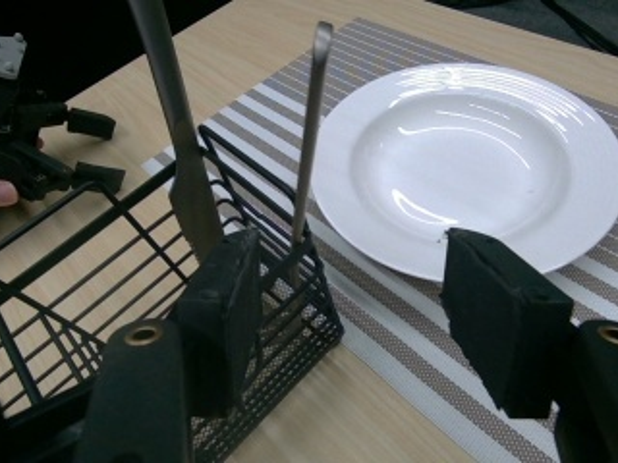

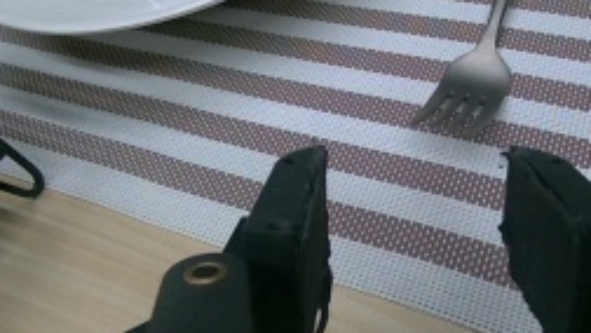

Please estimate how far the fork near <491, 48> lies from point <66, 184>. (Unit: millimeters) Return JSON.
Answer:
{"answer_mm": 167}
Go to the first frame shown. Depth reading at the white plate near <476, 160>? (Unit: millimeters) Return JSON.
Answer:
{"answer_mm": 323}
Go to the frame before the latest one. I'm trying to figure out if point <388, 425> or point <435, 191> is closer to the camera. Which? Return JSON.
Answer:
{"answer": "point <388, 425>"}
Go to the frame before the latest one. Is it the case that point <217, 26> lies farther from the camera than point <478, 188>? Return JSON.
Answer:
{"answer": true}
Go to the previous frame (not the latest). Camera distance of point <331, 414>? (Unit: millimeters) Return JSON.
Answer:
{"answer_mm": 243}
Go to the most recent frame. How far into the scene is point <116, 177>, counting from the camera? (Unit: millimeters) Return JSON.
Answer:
{"answer_mm": 200}
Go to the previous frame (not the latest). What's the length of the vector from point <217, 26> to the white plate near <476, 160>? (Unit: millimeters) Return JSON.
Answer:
{"answer_mm": 377}
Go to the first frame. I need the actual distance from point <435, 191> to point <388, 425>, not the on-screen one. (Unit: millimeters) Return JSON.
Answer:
{"answer_mm": 167}
